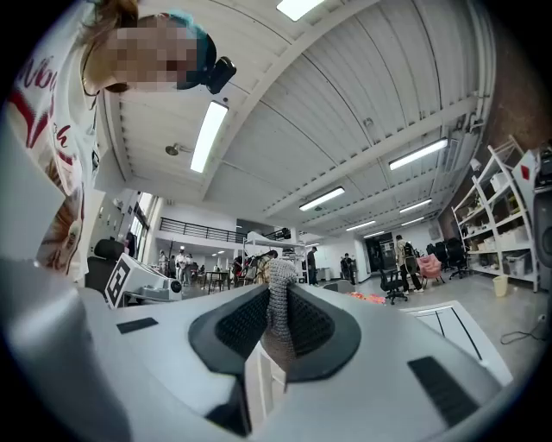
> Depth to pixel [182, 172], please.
Approximately 234.2 centimetres.
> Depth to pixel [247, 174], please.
Approximately 265.0 centimetres.
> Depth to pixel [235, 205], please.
Approximately 389.7 centimetres.
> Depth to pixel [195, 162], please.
Approximately 170.7 centimetres.
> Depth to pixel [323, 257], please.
Approximately 526.2 centimetres.
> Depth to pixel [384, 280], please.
Approximately 237.4 centimetres.
